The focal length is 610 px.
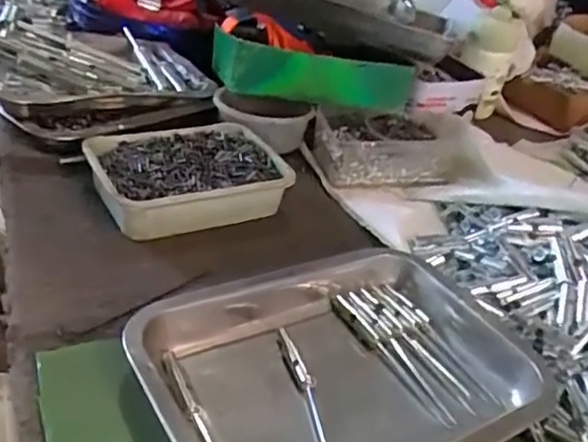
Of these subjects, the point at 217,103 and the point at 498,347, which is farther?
the point at 217,103

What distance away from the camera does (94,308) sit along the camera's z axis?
449 mm

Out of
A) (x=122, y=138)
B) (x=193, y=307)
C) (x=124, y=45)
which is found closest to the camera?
(x=193, y=307)

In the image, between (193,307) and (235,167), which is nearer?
(193,307)

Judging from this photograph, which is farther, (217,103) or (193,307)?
(217,103)

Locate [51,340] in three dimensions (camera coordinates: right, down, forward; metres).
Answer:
(-0.167, 0.082, 0.418)

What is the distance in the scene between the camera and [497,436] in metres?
0.364

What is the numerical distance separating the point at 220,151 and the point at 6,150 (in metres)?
0.213

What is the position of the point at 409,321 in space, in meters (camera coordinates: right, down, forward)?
(0.090, 0.079, 0.477)

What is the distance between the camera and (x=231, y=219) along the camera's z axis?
56.3 cm

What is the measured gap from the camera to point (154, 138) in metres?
0.590

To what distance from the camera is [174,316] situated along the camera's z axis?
0.406 metres

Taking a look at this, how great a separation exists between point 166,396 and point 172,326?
0.176ft

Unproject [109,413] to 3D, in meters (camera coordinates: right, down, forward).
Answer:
(-0.124, 0.129, 0.407)

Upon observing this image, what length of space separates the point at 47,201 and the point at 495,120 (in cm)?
63.1

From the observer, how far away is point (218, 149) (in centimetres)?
60.0

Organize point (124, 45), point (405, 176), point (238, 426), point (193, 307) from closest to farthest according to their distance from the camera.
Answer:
point (238, 426) < point (193, 307) < point (405, 176) < point (124, 45)

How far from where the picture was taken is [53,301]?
1.481 feet

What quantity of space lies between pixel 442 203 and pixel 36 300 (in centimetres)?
39.3

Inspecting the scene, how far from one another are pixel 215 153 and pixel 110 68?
0.704 ft

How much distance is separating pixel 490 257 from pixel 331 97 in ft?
0.936

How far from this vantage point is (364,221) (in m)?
0.596

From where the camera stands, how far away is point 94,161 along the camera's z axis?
1.769 ft
